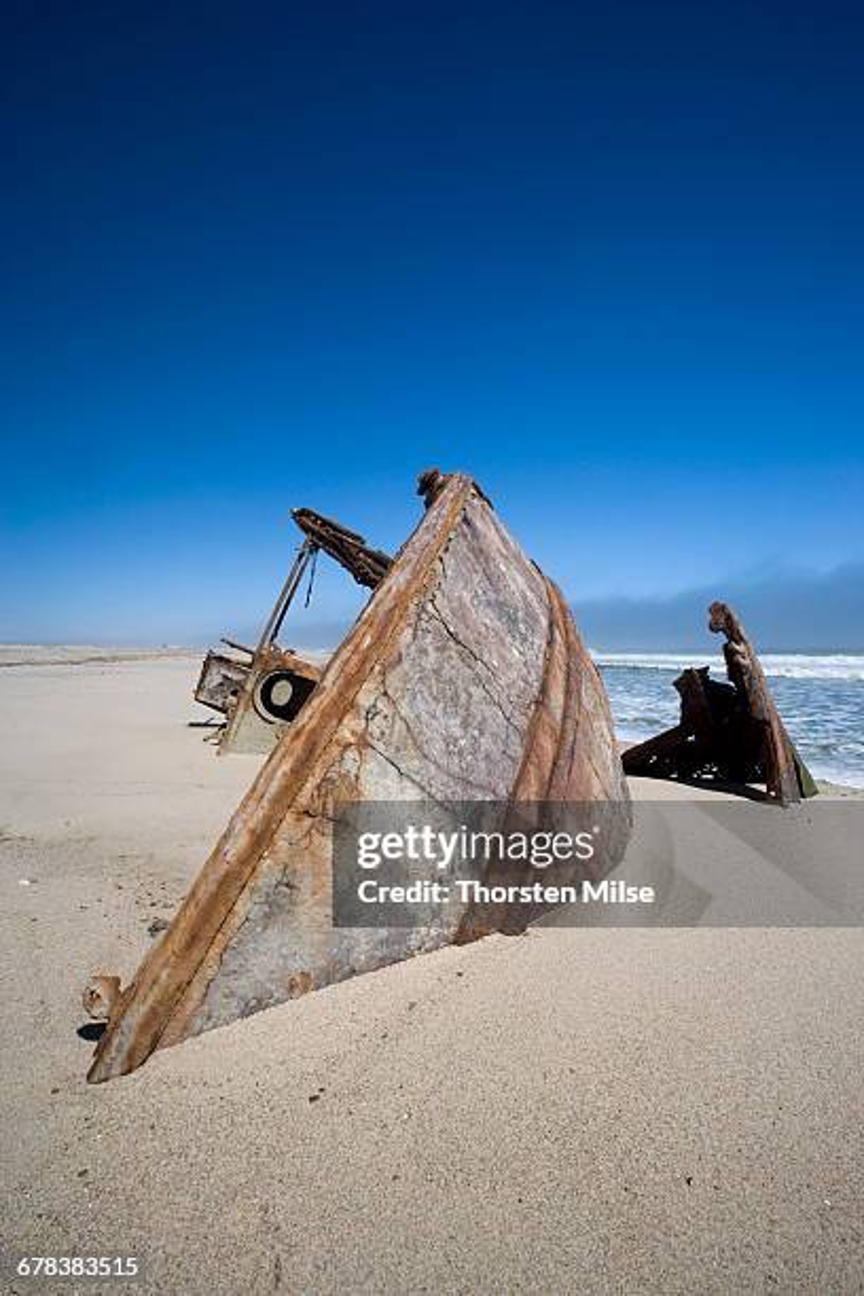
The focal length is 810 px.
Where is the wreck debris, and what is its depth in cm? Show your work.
Position in the image: (386, 738)
Endpoints: (98, 1081), (551, 585)
Apparent span = √((551 - 98)² + (1081 - 585)²) = 672 px
Physical span ≈ 280.0 cm
Depth = focal length × physical span / apparent span = 810 × 280.0 / 672 = 337.5 cm
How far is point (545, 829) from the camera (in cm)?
380.9
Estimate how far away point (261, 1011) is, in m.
3.041
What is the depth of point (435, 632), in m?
3.572
